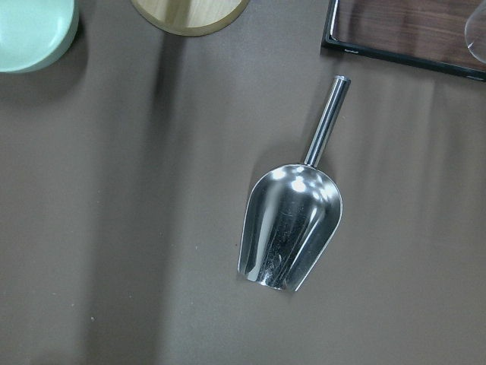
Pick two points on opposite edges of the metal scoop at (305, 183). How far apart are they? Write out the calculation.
Real size ≈ 7.5 cm
Opposite edges: (278, 167), (341, 204)
Size in the image = √((341 - 278)² + (204 - 167)²) = 73 px
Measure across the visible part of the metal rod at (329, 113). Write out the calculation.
Real size ≈ 9.2 cm
Opposite edges: (310, 165), (343, 76)
Size in the image = √((343 - 310)² + (165 - 76)²) = 95 px
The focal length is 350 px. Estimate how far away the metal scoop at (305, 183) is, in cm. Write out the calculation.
Distance from the camera = focal length · real size / size in the image = 350 · 7.5 / 73 = 36.0 cm
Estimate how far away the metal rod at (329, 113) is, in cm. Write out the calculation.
Distance from the camera = focal length · real size / size in the image = 350 · 9.2 / 95 = 33.9 cm
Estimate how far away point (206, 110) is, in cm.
39.5
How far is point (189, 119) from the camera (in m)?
0.40
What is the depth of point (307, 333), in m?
0.41
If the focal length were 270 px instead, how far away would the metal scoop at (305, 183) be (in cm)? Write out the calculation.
Distance from the camera = focal length · real size / size in the image = 270 · 7.5 / 73 = 27.7 cm
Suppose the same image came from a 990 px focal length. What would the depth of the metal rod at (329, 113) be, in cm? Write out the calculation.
Distance from the camera = focal length · real size / size in the image = 990 · 9.2 / 95 = 95.9 cm
